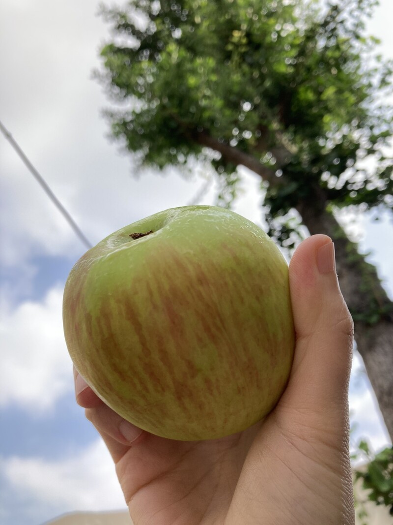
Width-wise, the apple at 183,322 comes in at 3 in.
